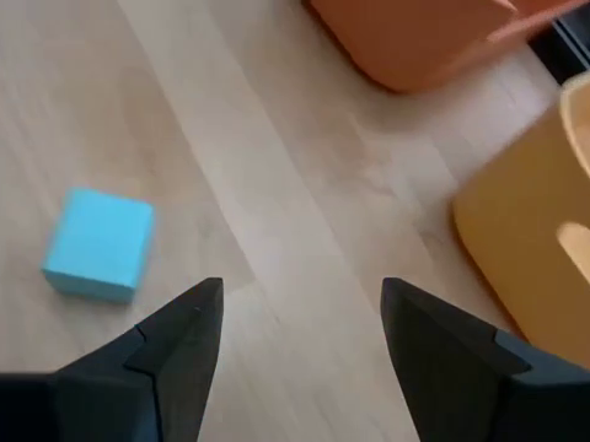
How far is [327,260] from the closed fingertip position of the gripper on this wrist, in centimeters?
8.0

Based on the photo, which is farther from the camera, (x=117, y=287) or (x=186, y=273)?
(x=186, y=273)

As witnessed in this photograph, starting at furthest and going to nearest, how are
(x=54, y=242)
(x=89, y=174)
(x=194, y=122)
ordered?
1. (x=194, y=122)
2. (x=89, y=174)
3. (x=54, y=242)

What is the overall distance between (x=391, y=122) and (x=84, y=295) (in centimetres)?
18.8

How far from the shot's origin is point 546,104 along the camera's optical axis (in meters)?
0.308

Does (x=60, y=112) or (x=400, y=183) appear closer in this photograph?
(x=60, y=112)

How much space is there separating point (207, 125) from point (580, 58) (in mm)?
293

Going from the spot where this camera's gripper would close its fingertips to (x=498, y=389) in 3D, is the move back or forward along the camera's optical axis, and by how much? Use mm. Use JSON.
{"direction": "back", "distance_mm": 48}

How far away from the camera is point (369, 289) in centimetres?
19.1

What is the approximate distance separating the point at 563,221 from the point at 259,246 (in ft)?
0.403

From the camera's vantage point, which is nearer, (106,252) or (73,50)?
(106,252)

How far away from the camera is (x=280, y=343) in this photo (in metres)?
0.165

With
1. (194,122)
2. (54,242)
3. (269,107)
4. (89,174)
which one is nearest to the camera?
(54,242)

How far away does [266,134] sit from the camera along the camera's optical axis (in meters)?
0.203

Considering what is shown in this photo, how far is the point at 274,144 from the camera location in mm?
203

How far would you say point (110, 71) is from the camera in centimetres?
18.3

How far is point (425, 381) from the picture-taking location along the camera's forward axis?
0.083 meters

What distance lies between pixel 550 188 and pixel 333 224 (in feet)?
0.293

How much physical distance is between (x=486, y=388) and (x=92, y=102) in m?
0.182

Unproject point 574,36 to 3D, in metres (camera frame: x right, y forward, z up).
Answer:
(0.212, 0.321, 0.141)

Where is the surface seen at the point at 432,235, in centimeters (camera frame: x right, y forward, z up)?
(7.2, 21.8, -0.8)

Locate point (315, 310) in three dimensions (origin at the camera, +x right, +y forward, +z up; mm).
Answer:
(9, 177, -39)

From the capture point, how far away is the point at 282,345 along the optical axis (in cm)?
16.5

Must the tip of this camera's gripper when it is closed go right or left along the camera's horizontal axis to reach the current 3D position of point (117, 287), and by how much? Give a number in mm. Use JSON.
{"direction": "left", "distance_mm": 61}

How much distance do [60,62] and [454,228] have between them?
0.709ft

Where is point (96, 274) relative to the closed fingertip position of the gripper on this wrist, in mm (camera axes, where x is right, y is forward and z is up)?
(-65, 12, 2)

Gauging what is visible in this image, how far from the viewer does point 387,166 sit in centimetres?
22.6
